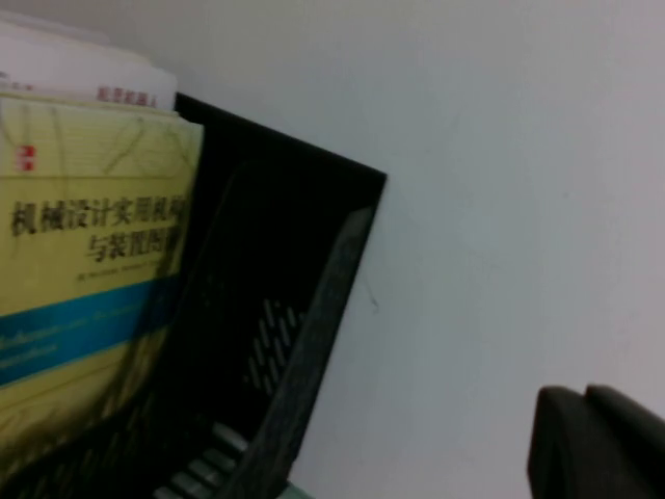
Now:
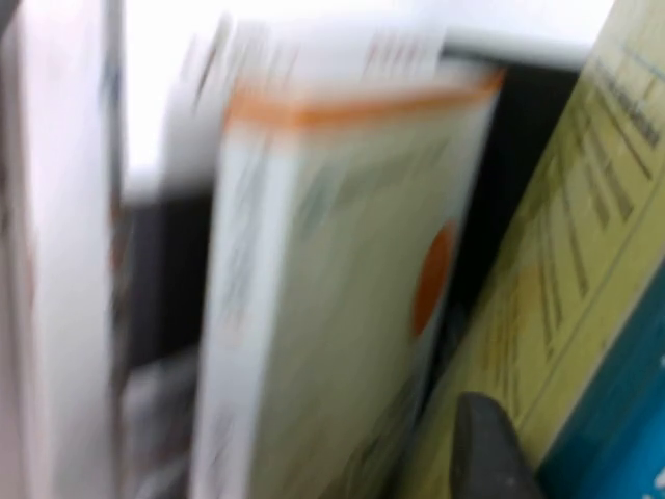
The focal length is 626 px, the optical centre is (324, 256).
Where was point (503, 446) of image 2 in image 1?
on the gripper
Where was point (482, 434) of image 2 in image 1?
on the gripper
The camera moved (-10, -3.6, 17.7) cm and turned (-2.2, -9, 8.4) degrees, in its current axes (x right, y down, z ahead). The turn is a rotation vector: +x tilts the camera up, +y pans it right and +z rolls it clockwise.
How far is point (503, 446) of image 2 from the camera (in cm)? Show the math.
Match in image 1: it moves with the camera, so can't triangulate
Depth by eye ≈ 9.0 cm
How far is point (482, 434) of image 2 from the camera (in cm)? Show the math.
Match in image 1: it moves with the camera, so can't triangulate
Depth by eye ≈ 9.3 cm
